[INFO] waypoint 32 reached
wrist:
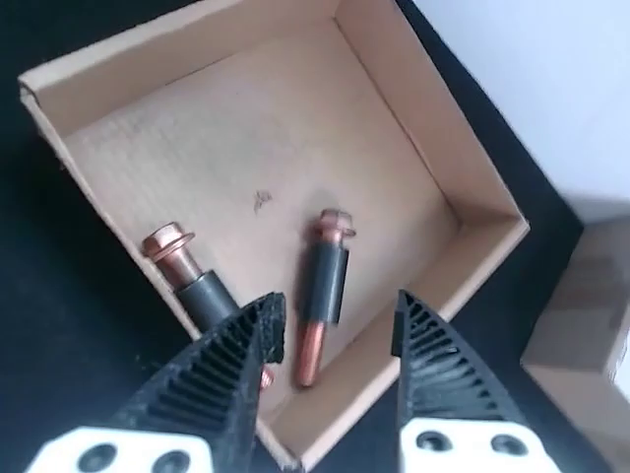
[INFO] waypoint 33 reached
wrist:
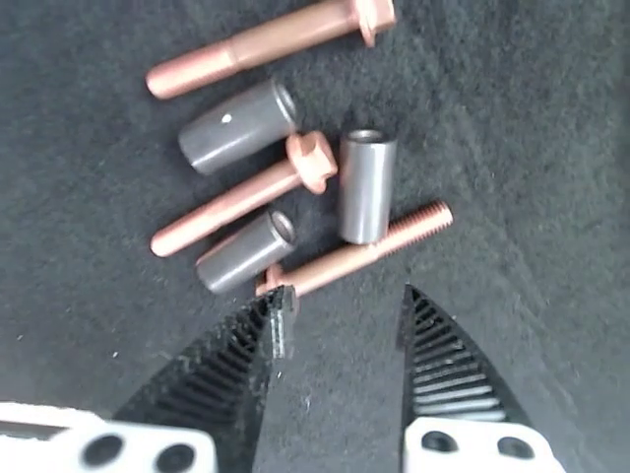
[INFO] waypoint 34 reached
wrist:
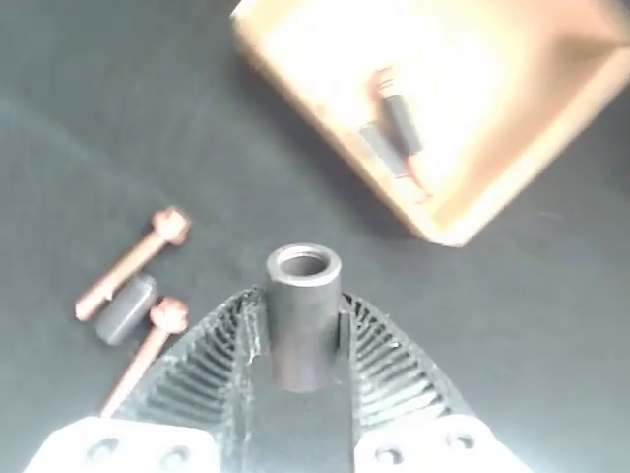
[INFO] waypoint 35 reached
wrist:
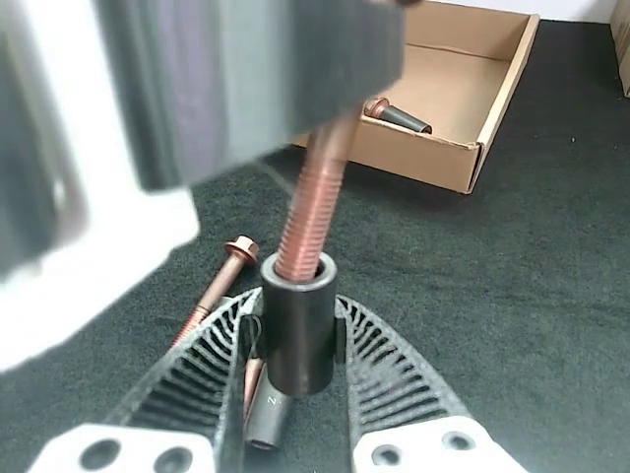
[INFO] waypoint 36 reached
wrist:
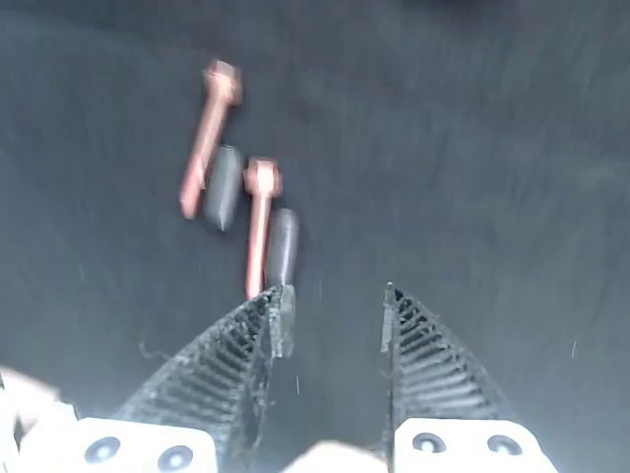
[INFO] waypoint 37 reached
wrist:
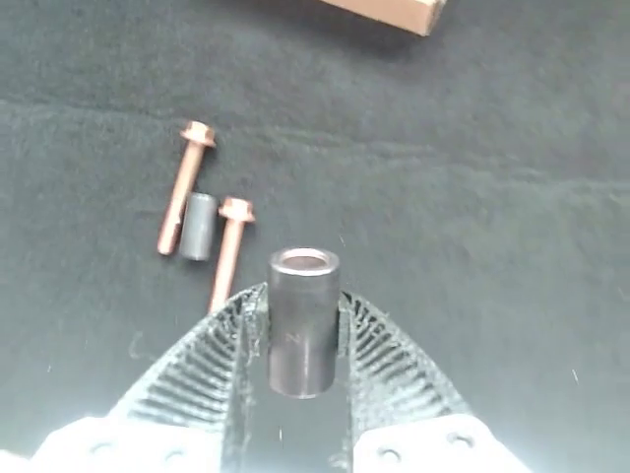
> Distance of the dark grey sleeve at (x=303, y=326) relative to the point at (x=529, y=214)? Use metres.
0.185
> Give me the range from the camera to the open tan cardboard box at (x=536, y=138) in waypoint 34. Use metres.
0.240
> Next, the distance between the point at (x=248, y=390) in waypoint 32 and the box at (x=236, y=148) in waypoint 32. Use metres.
0.129
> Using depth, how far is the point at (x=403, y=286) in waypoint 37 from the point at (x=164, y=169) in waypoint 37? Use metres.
0.159
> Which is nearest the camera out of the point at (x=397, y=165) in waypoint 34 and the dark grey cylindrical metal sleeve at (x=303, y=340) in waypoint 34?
dark grey cylindrical metal sleeve at (x=303, y=340) in waypoint 34
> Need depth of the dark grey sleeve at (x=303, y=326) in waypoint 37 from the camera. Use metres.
0.114
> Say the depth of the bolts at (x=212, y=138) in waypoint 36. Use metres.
0.247
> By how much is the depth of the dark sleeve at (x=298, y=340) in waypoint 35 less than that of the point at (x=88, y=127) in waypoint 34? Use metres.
0.136
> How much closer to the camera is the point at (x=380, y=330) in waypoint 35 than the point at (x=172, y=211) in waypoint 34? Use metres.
0.139
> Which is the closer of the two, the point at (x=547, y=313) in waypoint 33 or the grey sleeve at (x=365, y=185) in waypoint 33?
grey sleeve at (x=365, y=185) in waypoint 33
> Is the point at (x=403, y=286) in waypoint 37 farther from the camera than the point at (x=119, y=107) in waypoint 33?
Yes.
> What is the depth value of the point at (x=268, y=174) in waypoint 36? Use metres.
0.249
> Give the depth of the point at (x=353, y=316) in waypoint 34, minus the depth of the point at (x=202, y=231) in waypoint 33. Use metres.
-0.048
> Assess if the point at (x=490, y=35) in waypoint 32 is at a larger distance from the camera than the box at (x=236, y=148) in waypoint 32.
Yes.
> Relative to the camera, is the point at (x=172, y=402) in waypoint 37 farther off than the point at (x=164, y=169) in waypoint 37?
No.
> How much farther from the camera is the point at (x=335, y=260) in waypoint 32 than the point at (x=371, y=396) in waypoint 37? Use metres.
0.118
